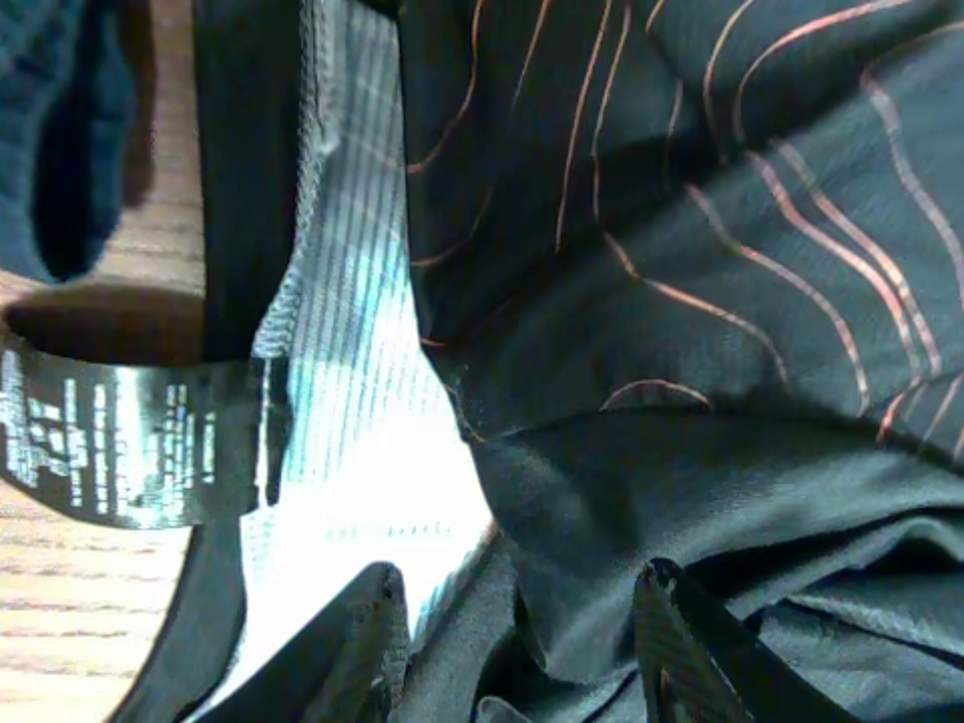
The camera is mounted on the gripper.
> Which side would I find the black care label near column 127, row 434 on relative to my fingers, left or right?
Options: left | right
left
> Tell me whether the hand should shift up or down, as the wrist camera sees it, to point at the black care label near column 127, row 434.
Options: up | down
up
> Could you estimate how far the black care label near column 127, row 434 is from the camera?
Options: 0.06 metres | 0.10 metres
0.10 metres
